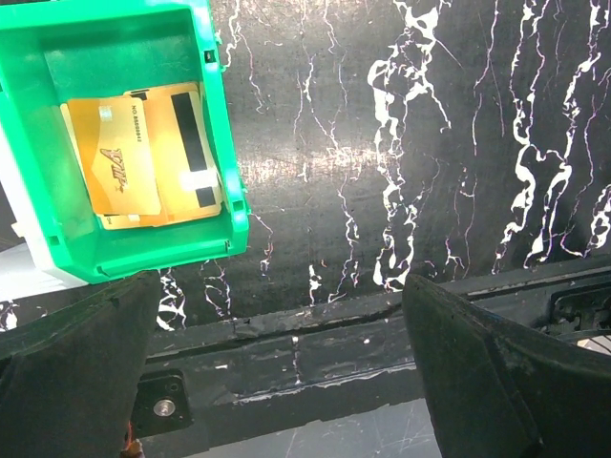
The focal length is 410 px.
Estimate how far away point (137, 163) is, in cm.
29.6
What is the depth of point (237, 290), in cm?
37.5
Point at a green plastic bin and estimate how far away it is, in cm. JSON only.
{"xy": [64, 50], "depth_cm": 27.4}
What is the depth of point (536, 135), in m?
0.38
